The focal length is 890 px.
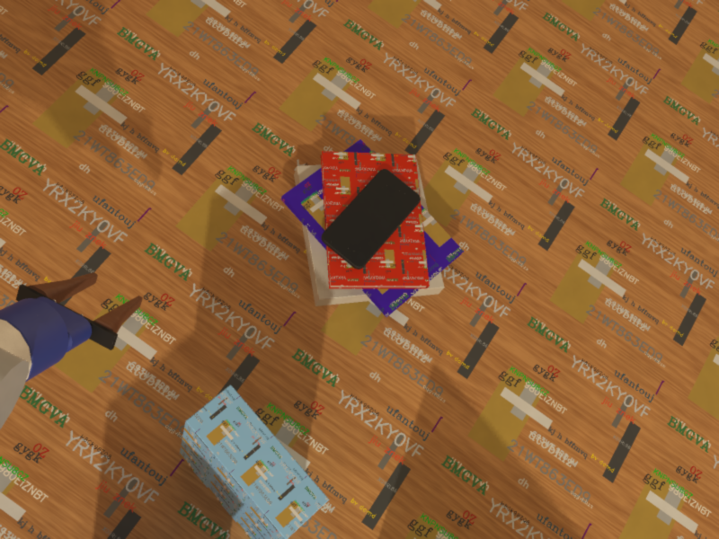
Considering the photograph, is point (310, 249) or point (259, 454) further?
point (310, 249)

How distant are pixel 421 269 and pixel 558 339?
9.14 inches

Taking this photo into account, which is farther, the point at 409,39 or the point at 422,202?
the point at 409,39

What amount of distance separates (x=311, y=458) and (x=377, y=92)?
56.1 centimetres

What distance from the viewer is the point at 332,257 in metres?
1.18

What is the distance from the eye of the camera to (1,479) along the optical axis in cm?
105.0

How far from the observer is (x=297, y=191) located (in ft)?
4.00

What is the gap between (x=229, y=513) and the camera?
1084mm

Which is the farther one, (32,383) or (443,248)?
(443,248)

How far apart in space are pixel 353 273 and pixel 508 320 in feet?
0.80

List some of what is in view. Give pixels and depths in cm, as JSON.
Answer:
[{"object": "box", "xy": [248, 469], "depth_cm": 90.9}, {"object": "phone", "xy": [370, 218], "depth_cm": 120.7}]

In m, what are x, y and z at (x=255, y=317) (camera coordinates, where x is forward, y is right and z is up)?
(1.187, -0.138, -0.064)

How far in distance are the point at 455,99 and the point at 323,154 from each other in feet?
0.88

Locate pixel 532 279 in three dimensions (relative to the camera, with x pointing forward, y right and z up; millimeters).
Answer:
(1297, 251, -15)

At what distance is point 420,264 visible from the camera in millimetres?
1208

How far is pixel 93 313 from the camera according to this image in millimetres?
1142

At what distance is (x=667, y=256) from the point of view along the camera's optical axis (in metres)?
1.36

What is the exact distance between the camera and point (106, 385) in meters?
1.11
